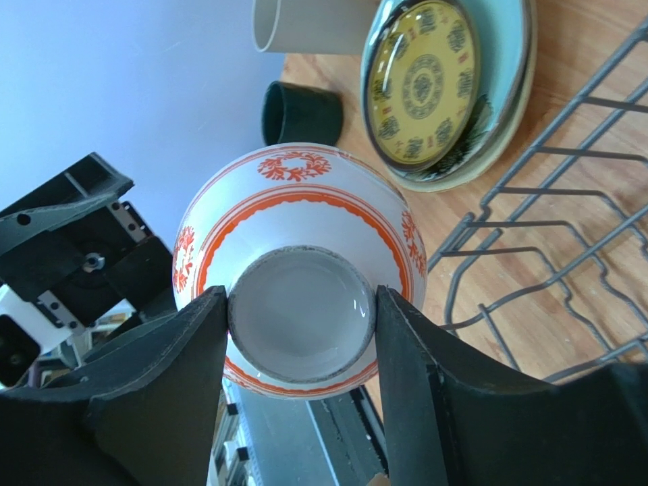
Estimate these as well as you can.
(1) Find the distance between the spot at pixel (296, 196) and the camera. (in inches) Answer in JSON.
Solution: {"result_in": 6.0}
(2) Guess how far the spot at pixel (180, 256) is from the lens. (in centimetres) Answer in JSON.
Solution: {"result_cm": 16.7}
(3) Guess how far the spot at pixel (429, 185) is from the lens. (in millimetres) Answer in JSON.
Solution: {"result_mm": 389}
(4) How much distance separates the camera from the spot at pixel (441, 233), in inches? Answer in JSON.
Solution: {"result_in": 16.5}
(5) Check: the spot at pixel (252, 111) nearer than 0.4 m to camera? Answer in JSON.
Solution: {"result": false}
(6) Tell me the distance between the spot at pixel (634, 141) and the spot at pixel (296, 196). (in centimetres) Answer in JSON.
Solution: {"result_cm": 23.3}
